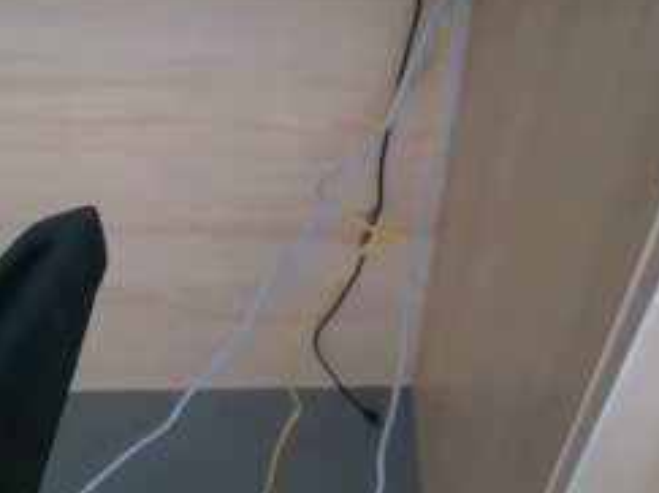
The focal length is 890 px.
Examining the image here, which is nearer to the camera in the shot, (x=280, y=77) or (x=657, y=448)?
(x=657, y=448)

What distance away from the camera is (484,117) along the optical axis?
29.61 inches

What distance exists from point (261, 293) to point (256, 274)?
0.110 ft

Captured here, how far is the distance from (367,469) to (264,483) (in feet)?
0.43

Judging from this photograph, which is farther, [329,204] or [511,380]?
[329,204]

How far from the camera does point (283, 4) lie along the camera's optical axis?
0.79m

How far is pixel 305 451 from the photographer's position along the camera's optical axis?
1.13 m

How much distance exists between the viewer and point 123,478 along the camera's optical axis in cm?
111.6

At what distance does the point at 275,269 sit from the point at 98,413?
1.099 feet

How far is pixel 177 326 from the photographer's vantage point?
1.11 metres

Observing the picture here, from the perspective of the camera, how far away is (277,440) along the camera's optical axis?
1.14m

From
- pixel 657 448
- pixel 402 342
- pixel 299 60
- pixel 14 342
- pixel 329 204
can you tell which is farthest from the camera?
pixel 402 342

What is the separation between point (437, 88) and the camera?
2.760 ft

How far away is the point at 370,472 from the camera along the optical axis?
1.11 m

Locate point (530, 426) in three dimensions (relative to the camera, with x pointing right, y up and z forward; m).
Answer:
(0.143, -0.129, 0.612)

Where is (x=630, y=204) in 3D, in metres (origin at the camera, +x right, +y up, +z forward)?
(0.156, 0.021, 0.446)

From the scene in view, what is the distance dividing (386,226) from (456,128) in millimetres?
165

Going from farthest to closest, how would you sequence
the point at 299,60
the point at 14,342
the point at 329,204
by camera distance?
the point at 329,204, the point at 299,60, the point at 14,342

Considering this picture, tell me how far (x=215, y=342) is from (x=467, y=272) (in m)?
0.43

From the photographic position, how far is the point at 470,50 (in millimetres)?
797

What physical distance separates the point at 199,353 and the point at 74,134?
371mm

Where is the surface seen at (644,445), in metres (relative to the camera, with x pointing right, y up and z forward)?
(0.184, -0.117, 0.499)

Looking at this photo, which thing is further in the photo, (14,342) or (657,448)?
(657,448)
